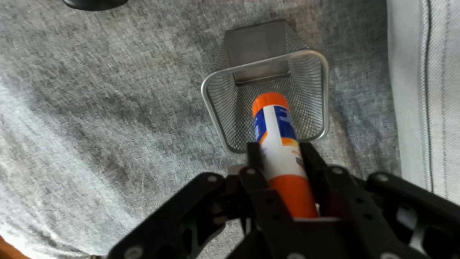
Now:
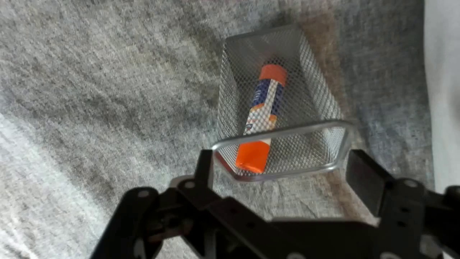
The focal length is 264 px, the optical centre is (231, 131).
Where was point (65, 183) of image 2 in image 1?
[85, 170]
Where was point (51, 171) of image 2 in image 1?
[73, 159]
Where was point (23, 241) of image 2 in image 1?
[45, 221]
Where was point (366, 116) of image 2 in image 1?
[345, 110]
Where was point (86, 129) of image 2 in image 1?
[104, 123]
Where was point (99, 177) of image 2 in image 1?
[115, 164]
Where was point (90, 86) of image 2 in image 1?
[108, 86]
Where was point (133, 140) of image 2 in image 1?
[145, 132]
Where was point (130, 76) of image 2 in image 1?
[143, 77]
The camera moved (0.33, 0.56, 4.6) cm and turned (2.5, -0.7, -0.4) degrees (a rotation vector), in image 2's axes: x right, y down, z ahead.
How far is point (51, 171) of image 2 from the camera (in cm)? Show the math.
In image 1: (73, 159)
Lens distortion: small
Without the rotation = (73, 159) rotated by (-2.5, 0.7, 0.4) degrees = (76, 169)
Disparity in x = 76 - 51 = 25 px
Pixels from centre = 76 - 231 = -155 px
Depth = (focal length × move right - pixels from centre × move ahead) / disparity = (264 × 0.33 - (-155) × 4.6) / 25 = (87.12 - (-713)) / 25 = 800.12 / 25 = 32.0 cm
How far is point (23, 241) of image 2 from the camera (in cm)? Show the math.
In image 1: (45, 221)
Lens distortion: small
Without the rotation = (45, 221) rotated by (-2.5, 0.7, 0.4) degrees = (46, 232)
Disparity in x = 46 - 23 = 23 px
Pixels from centre = 46 - 231 = -185 px
Depth = (focal length × move right - pixels from centre × move ahead) / disparity = (264 × 0.33 - (-185) × 4.6) / 23 = (87.12 - (-851)) / 23 = 938.12 / 23 = 40.8 cm
